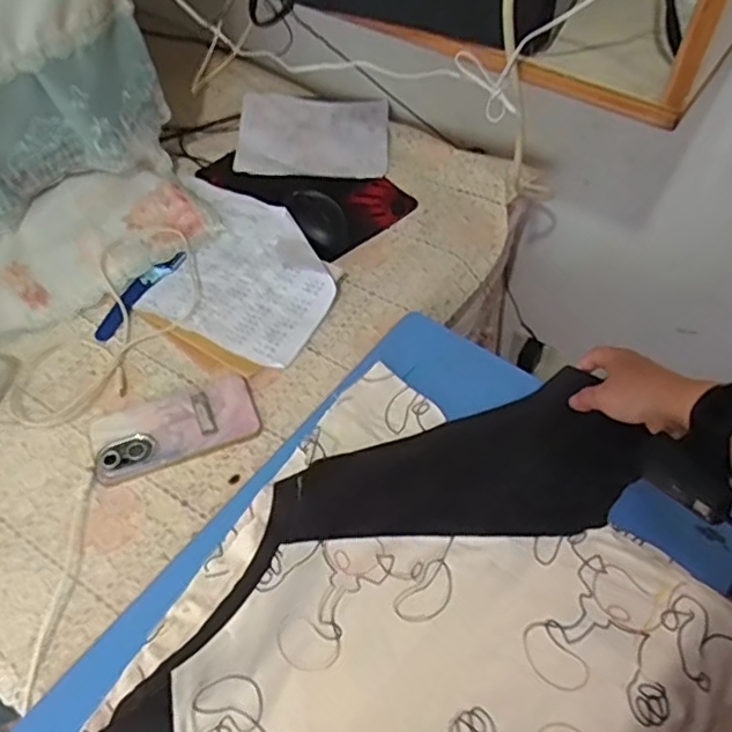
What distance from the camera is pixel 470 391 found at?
0.691m

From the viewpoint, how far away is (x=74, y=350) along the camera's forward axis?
76.3cm

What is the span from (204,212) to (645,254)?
58.8cm

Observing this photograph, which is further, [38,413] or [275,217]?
[275,217]

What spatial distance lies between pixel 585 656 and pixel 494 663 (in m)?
0.071

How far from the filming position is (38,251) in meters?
0.805

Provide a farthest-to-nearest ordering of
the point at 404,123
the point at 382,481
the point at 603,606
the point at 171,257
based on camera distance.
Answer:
the point at 404,123 > the point at 171,257 > the point at 382,481 > the point at 603,606

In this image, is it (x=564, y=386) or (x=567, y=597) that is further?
(x=564, y=386)

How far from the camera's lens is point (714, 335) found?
0.941 m

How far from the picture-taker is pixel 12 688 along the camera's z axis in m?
0.560

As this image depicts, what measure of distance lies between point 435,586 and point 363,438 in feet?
0.532

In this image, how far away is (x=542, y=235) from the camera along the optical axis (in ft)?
3.290

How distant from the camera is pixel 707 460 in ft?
1.608

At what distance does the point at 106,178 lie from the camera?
0.868 metres

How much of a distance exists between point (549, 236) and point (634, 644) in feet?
2.038

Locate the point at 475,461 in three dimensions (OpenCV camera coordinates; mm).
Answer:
(102, 89, 633)

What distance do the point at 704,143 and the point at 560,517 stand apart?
513mm

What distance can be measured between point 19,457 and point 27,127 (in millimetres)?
367

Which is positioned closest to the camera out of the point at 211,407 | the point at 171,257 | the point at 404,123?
the point at 211,407

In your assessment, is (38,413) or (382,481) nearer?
(382,481)

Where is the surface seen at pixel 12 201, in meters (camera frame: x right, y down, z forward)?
(-0.409, -0.190, 0.790)

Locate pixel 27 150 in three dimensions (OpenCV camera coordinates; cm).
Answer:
(-38.7, -24.6, 78.0)

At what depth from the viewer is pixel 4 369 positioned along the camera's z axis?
0.720 m
